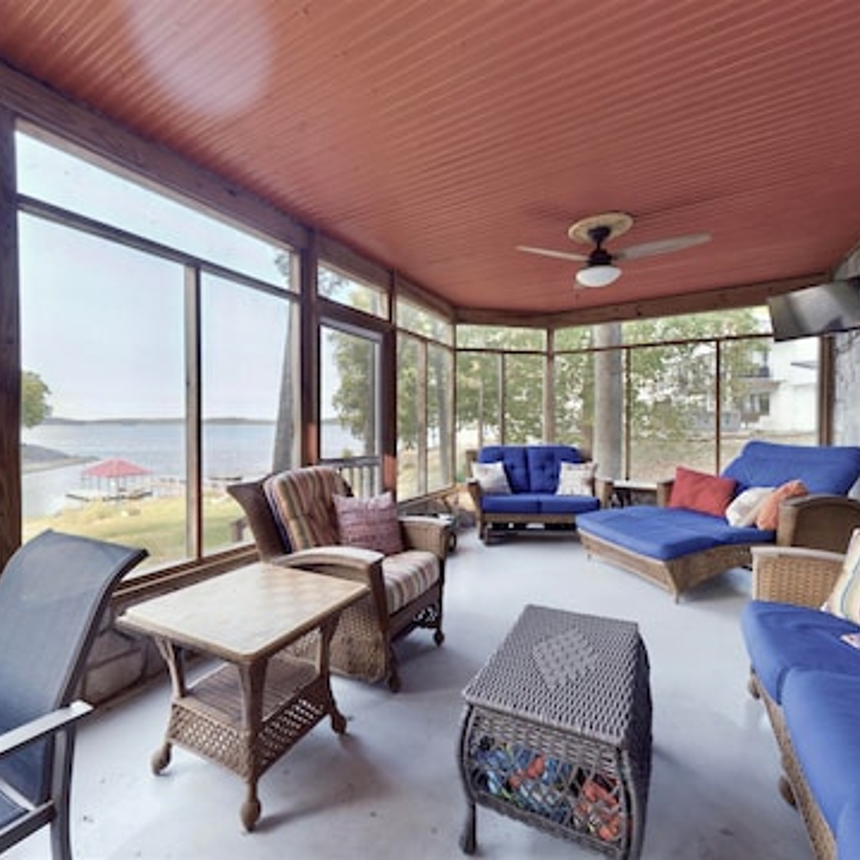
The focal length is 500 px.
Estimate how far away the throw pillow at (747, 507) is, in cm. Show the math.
Opposite edges: (728, 524), (776, 489)
Physical size: about 43.2 cm
Apparent size = sqrt((776 - 728)^2 + (524 - 489)^2) = 59 px
Depth = focal length * physical size / apparent size = 500 * 43.2 / 59 = 366.1 cm
